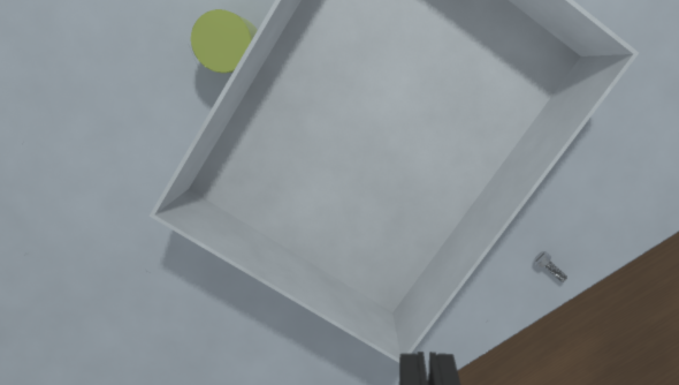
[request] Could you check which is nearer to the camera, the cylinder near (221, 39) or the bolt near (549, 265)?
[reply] cylinder
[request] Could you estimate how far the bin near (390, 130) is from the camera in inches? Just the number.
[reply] 18.2
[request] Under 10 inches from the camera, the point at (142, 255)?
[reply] no
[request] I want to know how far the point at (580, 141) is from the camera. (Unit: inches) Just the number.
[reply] 18.3
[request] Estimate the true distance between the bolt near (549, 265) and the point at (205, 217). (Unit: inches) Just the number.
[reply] 11.9
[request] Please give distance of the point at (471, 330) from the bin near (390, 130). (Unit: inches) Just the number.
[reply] 8.0
